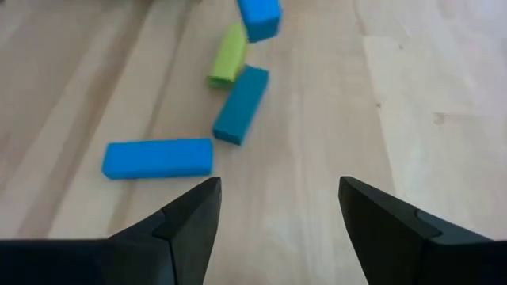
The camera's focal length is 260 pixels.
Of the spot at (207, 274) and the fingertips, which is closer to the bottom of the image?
the spot at (207, 274)
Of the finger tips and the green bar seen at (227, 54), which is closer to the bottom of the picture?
the finger tips
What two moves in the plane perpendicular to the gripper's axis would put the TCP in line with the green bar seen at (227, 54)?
left 3.6 cm, then up 5.0 cm
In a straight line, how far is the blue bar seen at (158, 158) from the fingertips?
10.5 cm
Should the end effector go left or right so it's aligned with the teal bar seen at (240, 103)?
left
